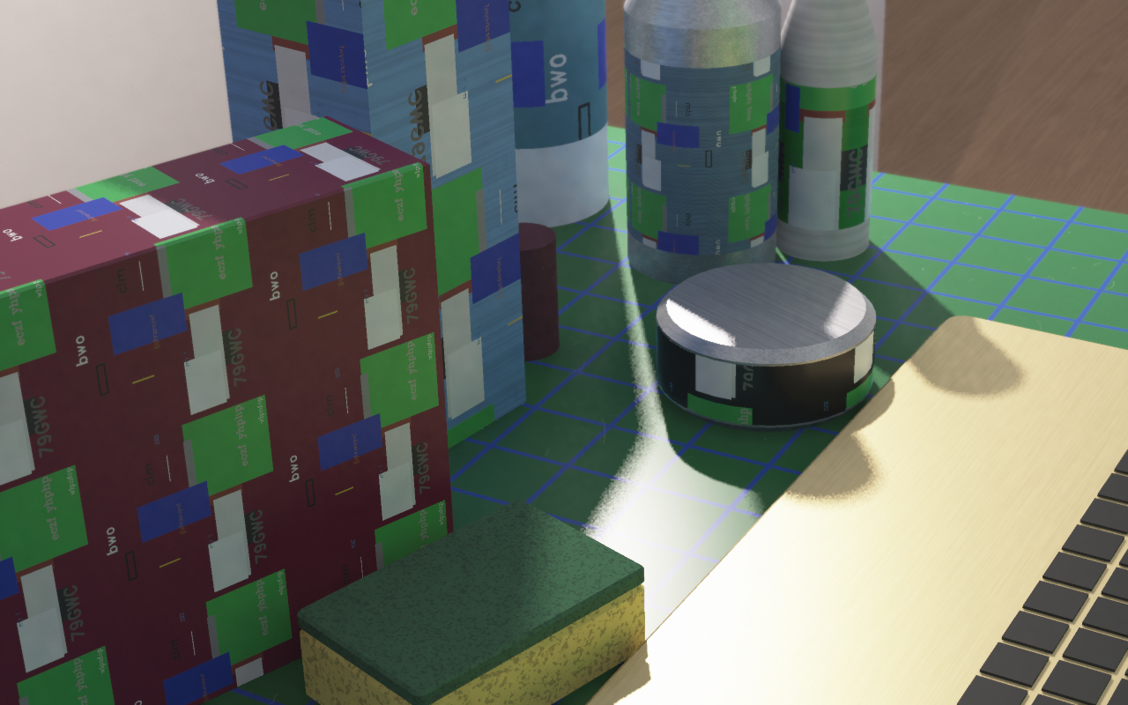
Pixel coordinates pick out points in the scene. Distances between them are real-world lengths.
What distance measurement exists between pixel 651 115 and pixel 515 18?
87mm

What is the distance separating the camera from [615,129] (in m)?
1.033

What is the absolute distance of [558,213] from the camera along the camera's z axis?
36.17 inches

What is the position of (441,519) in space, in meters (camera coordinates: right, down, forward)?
(-0.040, 0.054, 0.639)

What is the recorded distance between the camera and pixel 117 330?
53.7 centimetres

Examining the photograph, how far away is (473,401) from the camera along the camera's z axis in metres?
0.740

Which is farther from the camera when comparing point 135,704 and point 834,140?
point 834,140

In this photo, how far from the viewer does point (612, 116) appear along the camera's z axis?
3.302 metres

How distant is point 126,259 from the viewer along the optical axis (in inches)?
20.89

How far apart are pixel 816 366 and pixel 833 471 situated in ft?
0.171

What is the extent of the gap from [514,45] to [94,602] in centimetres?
39.5

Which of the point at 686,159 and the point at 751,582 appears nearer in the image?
the point at 751,582

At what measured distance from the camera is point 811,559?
642 millimetres

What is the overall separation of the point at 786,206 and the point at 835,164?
0.032m

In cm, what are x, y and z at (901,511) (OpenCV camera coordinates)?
(11.5, 5.4, 66.7)

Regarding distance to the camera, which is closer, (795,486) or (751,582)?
(751,582)

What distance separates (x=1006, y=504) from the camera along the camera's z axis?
0.669 metres
